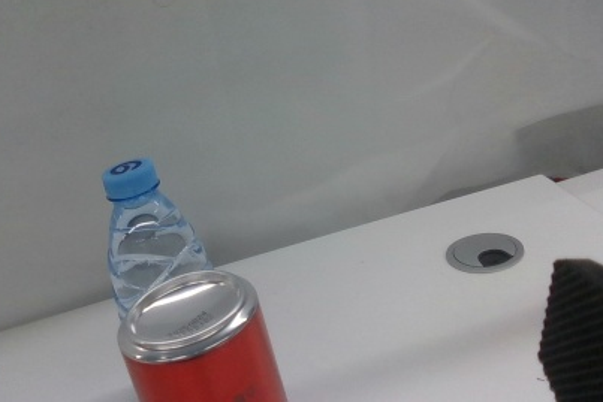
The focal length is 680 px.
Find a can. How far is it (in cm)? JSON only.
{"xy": [192, 334], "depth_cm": 29.1}
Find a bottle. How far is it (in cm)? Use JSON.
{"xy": [156, 247], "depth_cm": 40.4}
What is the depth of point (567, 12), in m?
0.636
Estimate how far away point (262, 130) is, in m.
0.598
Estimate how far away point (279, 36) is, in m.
0.579
